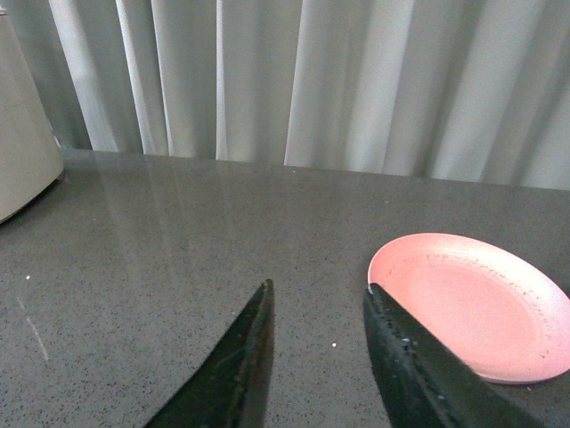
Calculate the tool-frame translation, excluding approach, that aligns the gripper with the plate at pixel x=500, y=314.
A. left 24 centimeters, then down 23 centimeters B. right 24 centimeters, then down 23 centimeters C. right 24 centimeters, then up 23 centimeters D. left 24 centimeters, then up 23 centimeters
B. right 24 centimeters, then down 23 centimeters
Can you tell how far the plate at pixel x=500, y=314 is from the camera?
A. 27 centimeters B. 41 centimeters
B. 41 centimeters
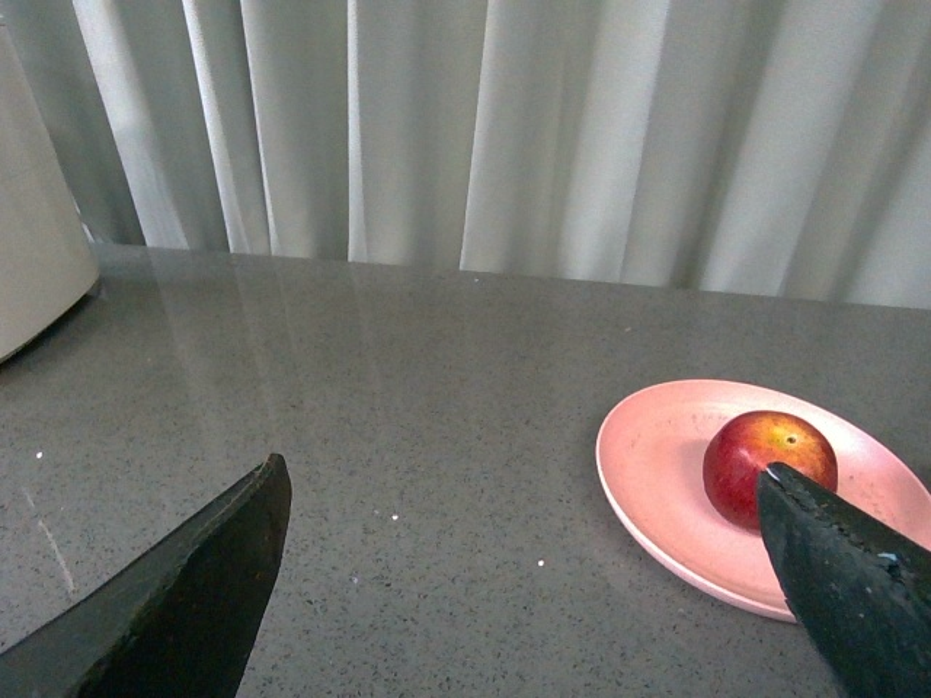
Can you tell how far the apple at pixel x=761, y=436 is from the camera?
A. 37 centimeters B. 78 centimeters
A. 37 centimeters
